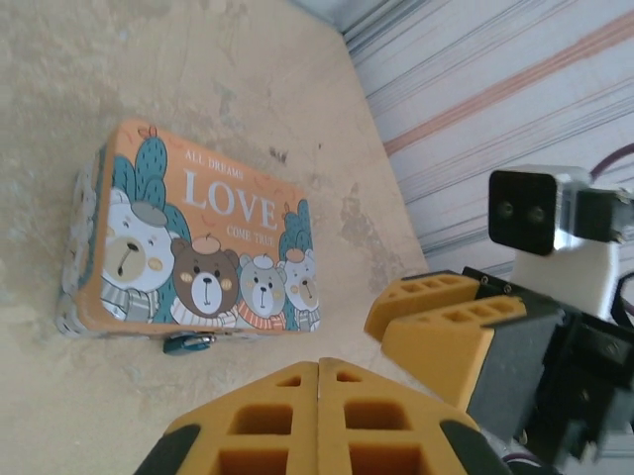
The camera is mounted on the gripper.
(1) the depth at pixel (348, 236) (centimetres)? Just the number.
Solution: 53.6
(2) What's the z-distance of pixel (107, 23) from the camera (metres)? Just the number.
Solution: 0.342
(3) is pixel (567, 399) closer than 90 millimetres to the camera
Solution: no
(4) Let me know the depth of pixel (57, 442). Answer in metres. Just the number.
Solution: 0.224
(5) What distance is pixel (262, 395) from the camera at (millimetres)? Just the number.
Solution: 73
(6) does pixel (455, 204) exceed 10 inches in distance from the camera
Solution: yes
